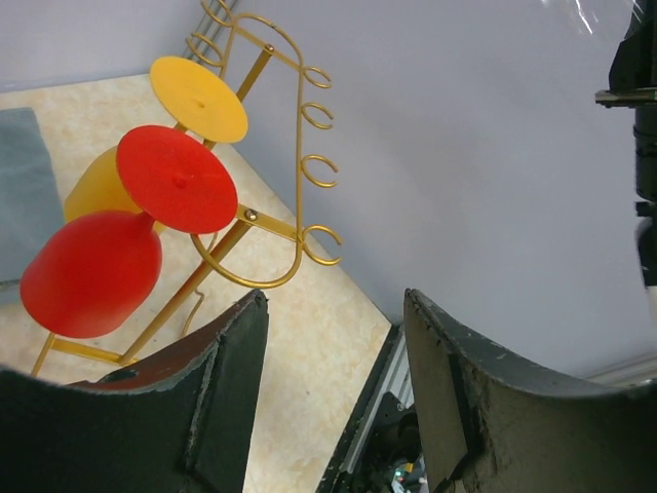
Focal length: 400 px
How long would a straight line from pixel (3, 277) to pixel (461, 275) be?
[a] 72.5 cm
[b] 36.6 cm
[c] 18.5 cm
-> a
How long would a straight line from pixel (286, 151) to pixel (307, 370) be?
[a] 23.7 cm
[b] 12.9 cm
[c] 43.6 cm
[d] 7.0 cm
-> c
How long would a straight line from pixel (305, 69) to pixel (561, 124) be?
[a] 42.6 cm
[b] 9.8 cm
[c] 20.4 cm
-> a
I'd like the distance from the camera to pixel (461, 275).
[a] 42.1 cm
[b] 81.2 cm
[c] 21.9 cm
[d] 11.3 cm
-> b
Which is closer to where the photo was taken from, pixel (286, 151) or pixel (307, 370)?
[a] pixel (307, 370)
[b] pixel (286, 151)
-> a
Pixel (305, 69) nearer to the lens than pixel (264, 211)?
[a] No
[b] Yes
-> b
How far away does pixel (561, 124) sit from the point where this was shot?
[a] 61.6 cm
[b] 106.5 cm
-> a
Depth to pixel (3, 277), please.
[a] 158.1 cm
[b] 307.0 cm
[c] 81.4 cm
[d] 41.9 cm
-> d
